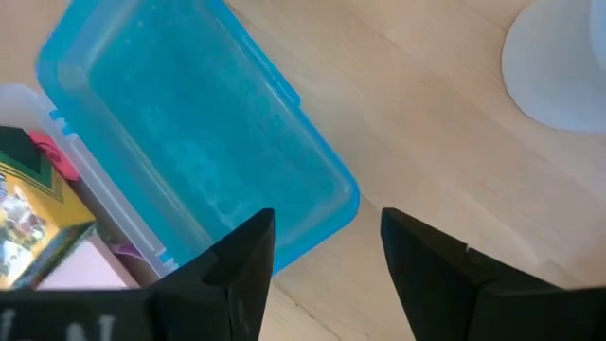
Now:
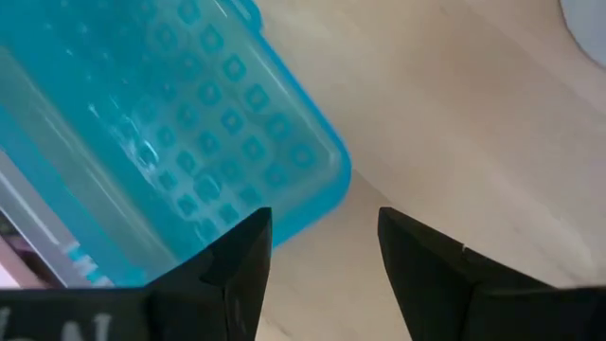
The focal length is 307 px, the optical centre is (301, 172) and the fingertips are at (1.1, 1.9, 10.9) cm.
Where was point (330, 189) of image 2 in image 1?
[345, 211]
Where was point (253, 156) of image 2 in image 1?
[288, 184]
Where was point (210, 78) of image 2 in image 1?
[259, 130]
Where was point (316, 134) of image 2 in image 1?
[333, 170]
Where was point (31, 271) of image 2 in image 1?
[126, 268]
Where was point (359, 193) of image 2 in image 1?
[366, 215]
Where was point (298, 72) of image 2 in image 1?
[321, 125]
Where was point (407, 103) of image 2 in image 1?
[399, 148]
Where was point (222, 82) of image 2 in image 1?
[267, 133]
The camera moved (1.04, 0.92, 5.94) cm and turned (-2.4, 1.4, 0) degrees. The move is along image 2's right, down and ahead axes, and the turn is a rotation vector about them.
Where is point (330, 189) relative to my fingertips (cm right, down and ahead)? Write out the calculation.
Match in image 1: (345, 211)
Lens distortion: small
Without the rotation = (345, 211) rotated by (2.4, -1.4, 0) degrees = (337, 198)
Disparity in y = 198 − 189 = 9 px, too small to triangulate
Depth ≈ 15.9 cm
Right of the camera = (x − centre x) × depth / focal length = (330 − 301) × 15.9 / 307 = 1.5 cm
Down from the camera = (y − centre y) × depth / focal length = (189 − 172) × 15.9 / 307 = 0.9 cm
Offset = (right, down, depth) − fingertips = (1.5, 0.9, 15.9) − (1.1, 1.9, 10.9) = (0.4, -1.0, 5.0) cm
Between the fingers? no
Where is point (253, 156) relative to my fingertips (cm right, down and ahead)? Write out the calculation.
Match in image 1: (288, 184)
Lens distortion: small
Without the rotation = (288, 184) rotated by (2.4, -1.4, 0) degrees = (280, 171)
Disparity in x = 280 − 253 = 27 px
Pixels from centre = 280 − 301 = -21 px
Depth = (focal length × move right − pixels from centre × move ahead) / disparity = (307 × 1.04 − (-21) × 5.94) / 27 = (319.28 − (-124.74)) / 27 = 444.02 / 27 = 16.4 cm
Right of the camera = (x − centre x) × depth / focal length = (253 − 301) × 16.4 / 307 = -2.6 cm
Down from the camera = (y − centre y) × depth / focal length = (156 − 172) × 16.4 / 307 = -0.9 cm
Offset = (right, down, depth) − fingertips = (-2.6, -0.9, 16.4) − (1.1, 1.9, 10.9) = (-3.7, -2.8, 5.5) cm
Between the fingers? no
